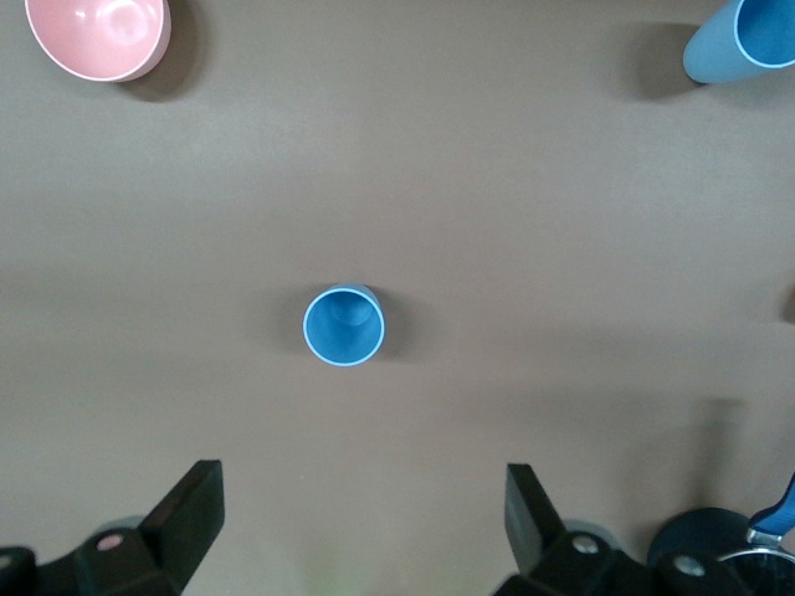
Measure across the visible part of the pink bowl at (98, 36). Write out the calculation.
Physical span ≈ 12.8 cm
Edges: (37, 40), (169, 40)
Span in pixels = 169 − 37 = 132 px
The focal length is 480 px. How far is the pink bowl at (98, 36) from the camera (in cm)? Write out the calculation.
Depth = focal length × physical span ÷ span in pixels = 480 × 12.8 ÷ 132 = 46.5 cm
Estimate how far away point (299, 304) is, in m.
0.574
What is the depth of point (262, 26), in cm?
51.4
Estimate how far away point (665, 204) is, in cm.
54.0
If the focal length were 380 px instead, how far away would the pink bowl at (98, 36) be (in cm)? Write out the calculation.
Depth = focal length × physical span ÷ span in pixels = 380 × 12.8 ÷ 132 = 36.8 cm
